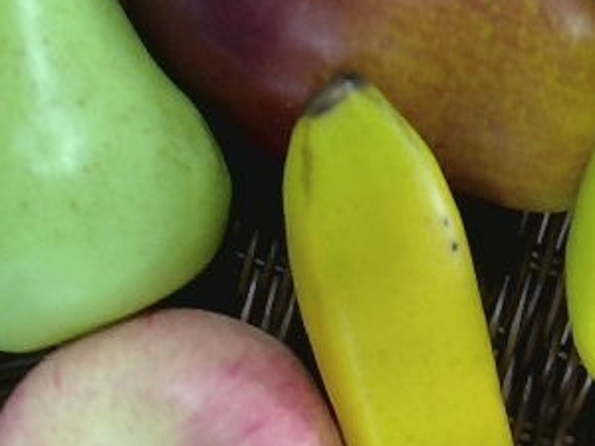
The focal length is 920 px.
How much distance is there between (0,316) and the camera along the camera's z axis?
0.628ft

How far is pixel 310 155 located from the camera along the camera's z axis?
181 mm

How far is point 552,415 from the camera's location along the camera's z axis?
24.8 centimetres

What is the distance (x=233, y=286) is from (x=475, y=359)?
83 millimetres

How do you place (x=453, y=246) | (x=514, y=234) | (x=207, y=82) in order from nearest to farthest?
(x=453, y=246) → (x=207, y=82) → (x=514, y=234)

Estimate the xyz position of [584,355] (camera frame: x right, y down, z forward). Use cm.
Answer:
(6.5, 3.0, 20.7)

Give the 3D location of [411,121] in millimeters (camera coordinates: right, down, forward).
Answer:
(24, -21, 195)

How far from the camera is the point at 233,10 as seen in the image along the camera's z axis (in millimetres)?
193

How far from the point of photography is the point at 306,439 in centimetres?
18.5

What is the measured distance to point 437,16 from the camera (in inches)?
7.42

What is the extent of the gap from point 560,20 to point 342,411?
0.306ft

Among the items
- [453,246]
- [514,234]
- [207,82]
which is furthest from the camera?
[514,234]

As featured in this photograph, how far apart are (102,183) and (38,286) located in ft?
0.082

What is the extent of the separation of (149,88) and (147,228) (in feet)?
0.101

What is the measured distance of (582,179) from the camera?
205mm

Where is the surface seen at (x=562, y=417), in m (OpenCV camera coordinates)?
(0.072, 0.053, 0.247)

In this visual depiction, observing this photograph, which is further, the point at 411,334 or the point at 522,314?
the point at 522,314

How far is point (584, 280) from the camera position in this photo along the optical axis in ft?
0.662

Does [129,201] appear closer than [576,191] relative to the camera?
Yes

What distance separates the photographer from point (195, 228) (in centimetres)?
19.8

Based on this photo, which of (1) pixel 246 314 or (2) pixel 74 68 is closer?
(2) pixel 74 68

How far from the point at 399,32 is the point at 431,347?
2.52 inches

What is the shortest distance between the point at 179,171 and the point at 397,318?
55 millimetres
